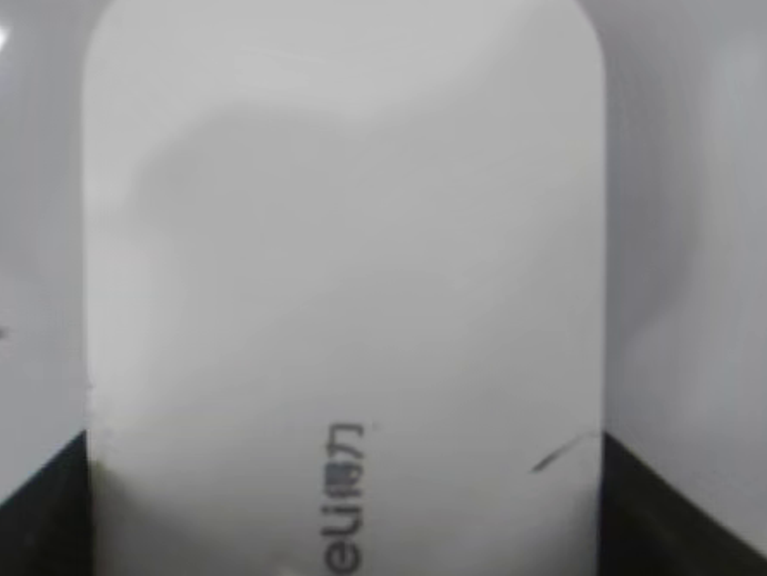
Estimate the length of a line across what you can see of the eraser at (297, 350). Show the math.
Actual size ≈ 6.3 cm
Edges: (87, 350), (604, 350)
Size in pixels = 604 - 87 = 517 px
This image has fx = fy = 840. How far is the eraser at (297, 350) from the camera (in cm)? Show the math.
Depth = focal length * actual size / size in pixels = 840 * 6.3 / 517 = 10.2 cm
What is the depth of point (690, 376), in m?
0.131
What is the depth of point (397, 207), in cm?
10.1
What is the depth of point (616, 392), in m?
0.132
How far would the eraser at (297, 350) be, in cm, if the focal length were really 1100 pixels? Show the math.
Depth = focal length * actual size / size in pixels = 1100 * 6.3 / 517 = 13.4 cm
